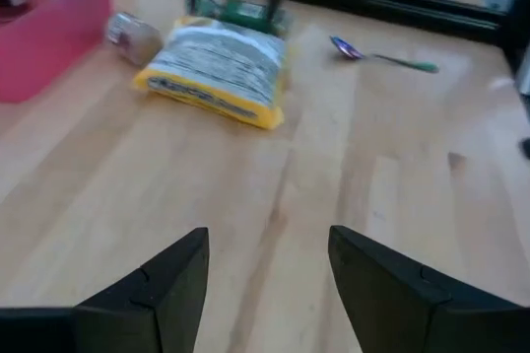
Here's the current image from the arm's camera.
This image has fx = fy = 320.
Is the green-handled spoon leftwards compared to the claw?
No

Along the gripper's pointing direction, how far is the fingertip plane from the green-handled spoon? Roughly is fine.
313 millimetres

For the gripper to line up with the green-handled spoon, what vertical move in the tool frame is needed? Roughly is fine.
Up by 68 millimetres

